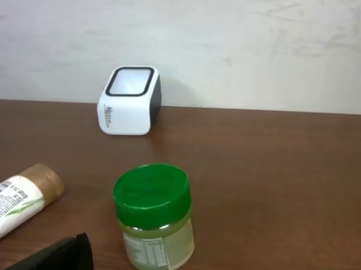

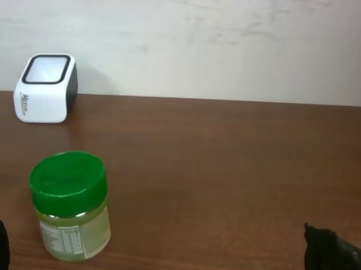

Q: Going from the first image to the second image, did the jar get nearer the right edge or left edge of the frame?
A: Left edge
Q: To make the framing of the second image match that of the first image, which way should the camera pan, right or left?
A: Left
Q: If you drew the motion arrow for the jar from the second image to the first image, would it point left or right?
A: Right
